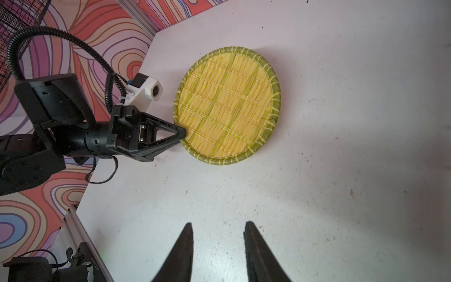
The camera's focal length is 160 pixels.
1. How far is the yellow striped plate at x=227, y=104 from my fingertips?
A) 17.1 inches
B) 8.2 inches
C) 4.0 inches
B
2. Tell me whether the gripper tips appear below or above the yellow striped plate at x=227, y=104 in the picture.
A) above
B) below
B
